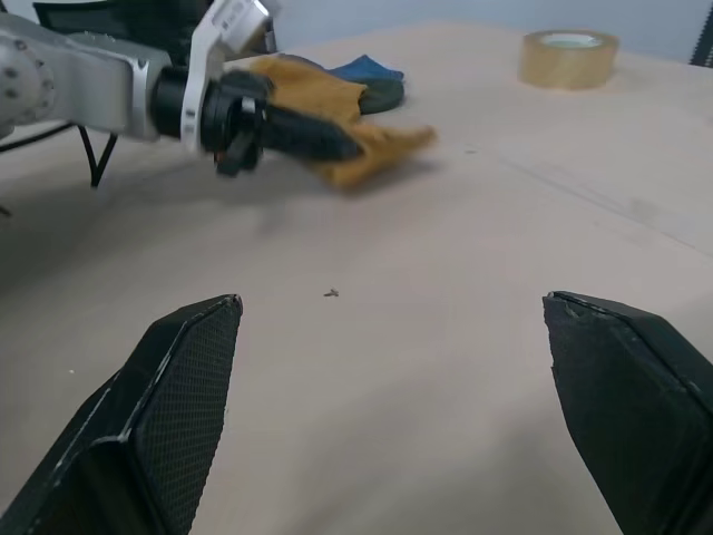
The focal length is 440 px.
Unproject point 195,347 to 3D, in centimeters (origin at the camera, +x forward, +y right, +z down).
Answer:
(7.5, -2.7, 1.4)

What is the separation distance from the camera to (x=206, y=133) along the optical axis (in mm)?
298

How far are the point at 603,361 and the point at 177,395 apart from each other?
7.2 cm

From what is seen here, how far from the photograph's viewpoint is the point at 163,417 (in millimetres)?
63

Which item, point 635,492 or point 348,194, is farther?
point 348,194

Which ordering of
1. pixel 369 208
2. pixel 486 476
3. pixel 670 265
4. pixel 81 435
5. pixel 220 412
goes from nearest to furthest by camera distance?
pixel 81 435
pixel 220 412
pixel 486 476
pixel 670 265
pixel 369 208

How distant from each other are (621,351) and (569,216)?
0.254 metres

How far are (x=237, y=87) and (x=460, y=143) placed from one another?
20.2 centimetres

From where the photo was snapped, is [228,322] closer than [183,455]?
No

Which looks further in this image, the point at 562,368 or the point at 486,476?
the point at 486,476

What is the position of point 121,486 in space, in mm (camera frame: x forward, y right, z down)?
(58, -31, 30)

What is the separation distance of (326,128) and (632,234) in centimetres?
21.4

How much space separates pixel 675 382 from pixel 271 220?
0.905 feet

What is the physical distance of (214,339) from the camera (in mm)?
85

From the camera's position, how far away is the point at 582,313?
0.084 metres

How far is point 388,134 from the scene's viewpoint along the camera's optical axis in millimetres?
331

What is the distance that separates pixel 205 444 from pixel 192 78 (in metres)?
0.275

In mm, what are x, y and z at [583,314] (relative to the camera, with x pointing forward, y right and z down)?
(83, 45, 9)

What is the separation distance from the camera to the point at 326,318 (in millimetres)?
232

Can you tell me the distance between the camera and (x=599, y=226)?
0.936 ft

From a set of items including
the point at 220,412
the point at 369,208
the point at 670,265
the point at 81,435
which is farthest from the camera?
the point at 369,208

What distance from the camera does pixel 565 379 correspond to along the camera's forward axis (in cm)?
8.9

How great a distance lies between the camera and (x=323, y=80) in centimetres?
47.6
